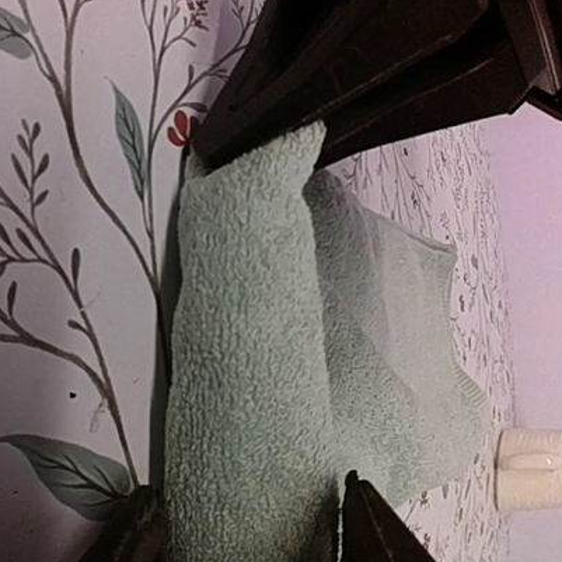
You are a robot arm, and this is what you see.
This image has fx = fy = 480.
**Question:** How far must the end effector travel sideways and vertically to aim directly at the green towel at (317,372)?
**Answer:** Right 14 mm and up 23 mm.

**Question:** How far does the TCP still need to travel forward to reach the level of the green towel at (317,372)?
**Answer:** 18 mm.

